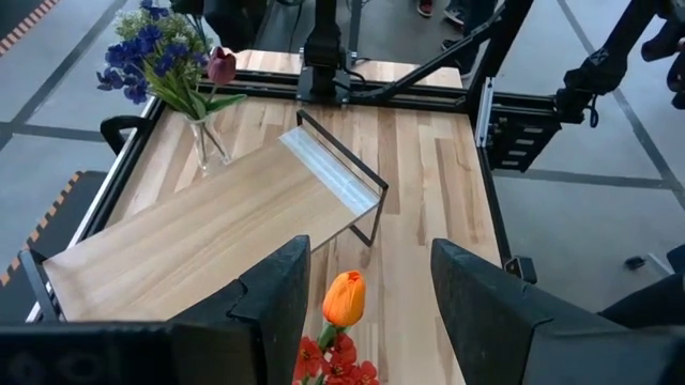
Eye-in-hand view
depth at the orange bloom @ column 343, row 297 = 11 inches
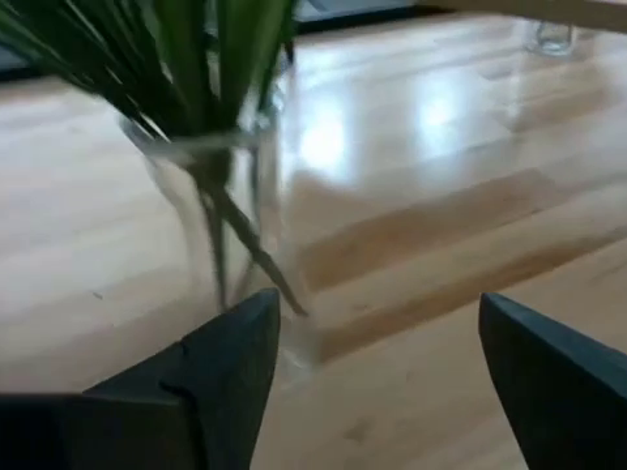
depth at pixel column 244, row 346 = 3 inches
